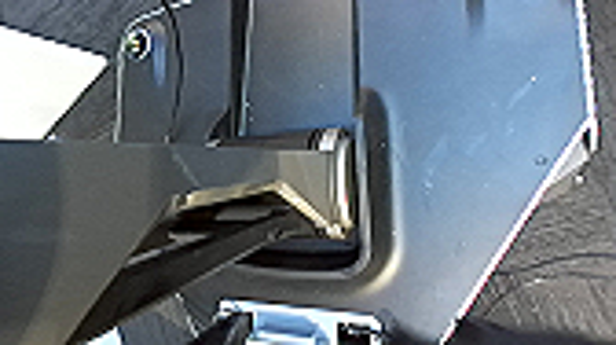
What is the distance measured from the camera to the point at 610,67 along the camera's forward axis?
331mm

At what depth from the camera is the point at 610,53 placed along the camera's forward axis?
0.331 meters
